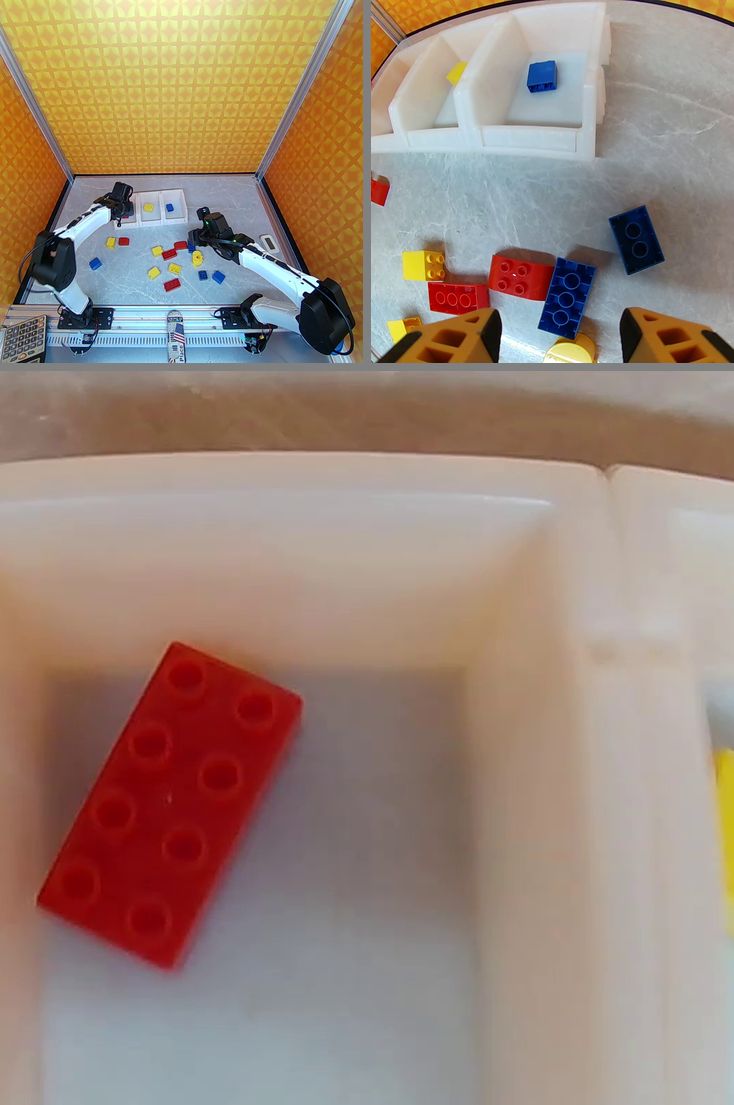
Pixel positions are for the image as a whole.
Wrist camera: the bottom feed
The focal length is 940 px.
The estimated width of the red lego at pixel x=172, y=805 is 1.3 inches.
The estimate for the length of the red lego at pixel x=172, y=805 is 2.5 inches.
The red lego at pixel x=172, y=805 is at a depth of 7.5 inches.
